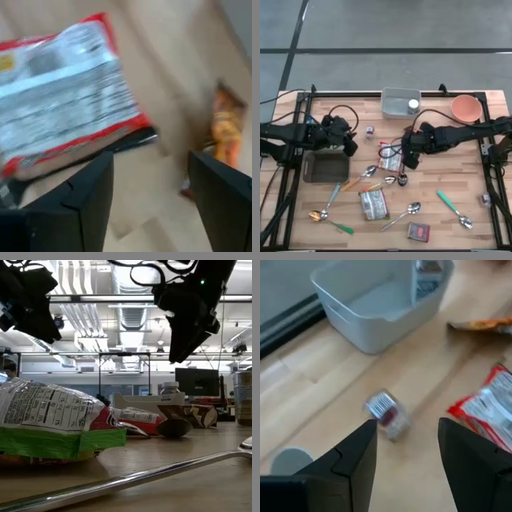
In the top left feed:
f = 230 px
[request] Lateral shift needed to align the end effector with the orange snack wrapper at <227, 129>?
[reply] right by 8.0 centimetres
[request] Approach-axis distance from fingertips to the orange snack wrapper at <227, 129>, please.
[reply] 10.9 centimetres
